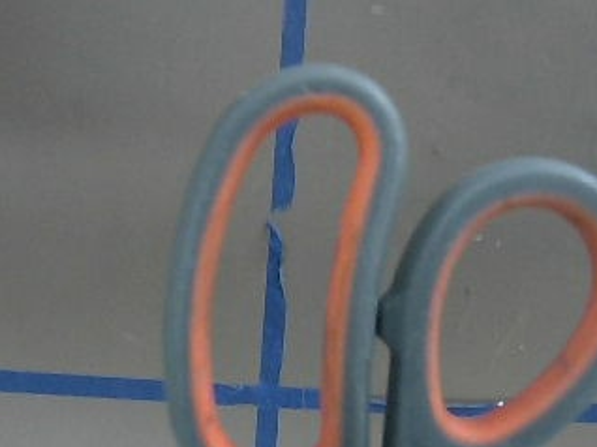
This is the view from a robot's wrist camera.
From where the picture was taken, pixel 590,367 is about fifteen centimetres away.
From where the picture was taken, pixel 321,192 is about thirty-nine centimetres away.
From where the picture was taken, pixel 479,201 is about fourteen centimetres away.
